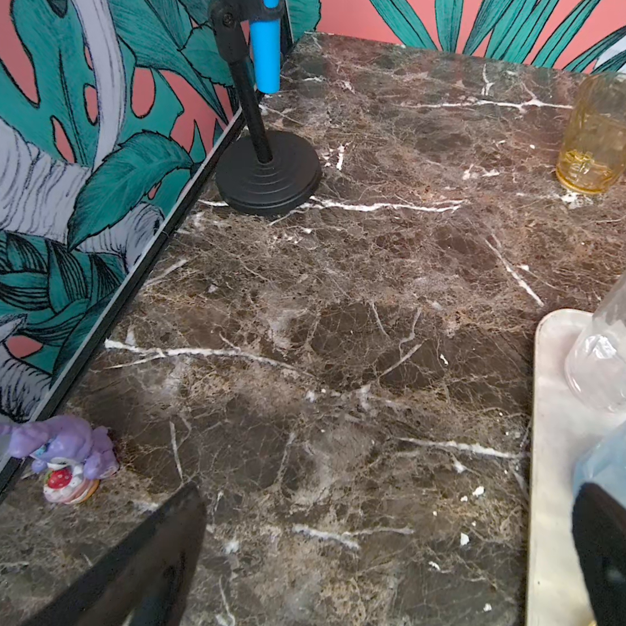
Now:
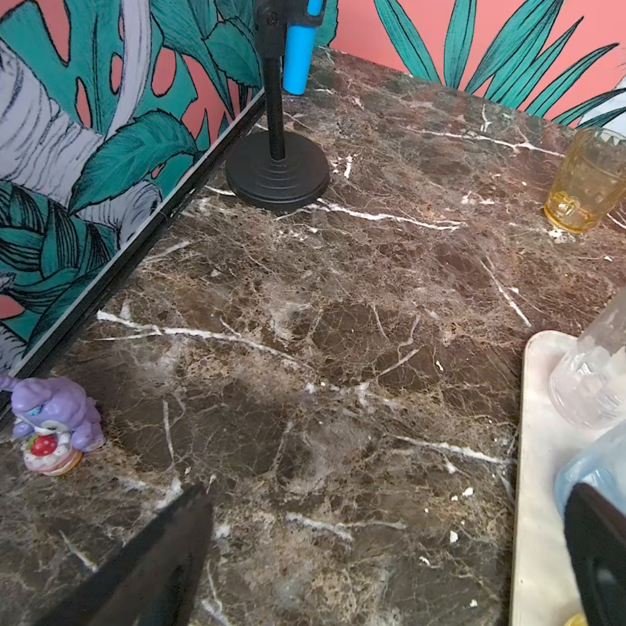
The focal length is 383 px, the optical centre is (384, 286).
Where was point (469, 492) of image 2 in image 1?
[479, 491]
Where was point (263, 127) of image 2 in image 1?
[248, 130]
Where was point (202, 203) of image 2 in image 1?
[196, 218]
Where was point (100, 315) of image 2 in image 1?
[108, 344]
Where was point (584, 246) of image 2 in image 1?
[604, 208]
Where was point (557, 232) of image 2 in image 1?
[572, 196]
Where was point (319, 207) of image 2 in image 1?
[312, 206]
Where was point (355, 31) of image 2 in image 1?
[340, 8]
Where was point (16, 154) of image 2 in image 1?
[3, 203]
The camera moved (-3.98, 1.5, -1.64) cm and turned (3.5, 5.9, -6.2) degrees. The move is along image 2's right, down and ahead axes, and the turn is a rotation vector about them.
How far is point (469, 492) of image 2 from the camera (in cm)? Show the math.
Same point in image 1: (479, 491)
Lens distortion: small, but non-square pixels can throw off triangulation
Estimated depth ≈ 28.9 cm
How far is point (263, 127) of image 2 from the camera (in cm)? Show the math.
Same point in image 1: (248, 130)
Lens distortion: small, but non-square pixels can throw off triangulation
Estimated depth ≈ 48.5 cm
